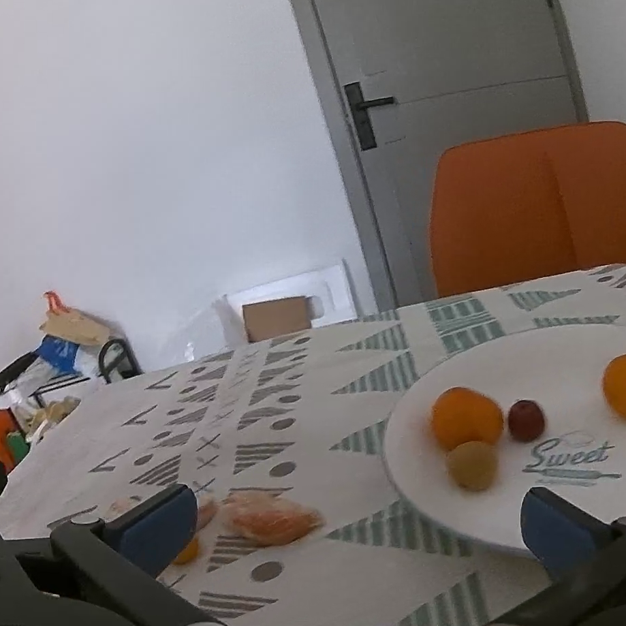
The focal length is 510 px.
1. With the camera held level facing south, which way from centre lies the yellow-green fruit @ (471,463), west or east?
west
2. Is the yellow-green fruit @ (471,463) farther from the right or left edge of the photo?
left
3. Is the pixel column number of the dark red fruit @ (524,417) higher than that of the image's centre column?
yes
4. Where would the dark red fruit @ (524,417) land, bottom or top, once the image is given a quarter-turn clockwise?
bottom
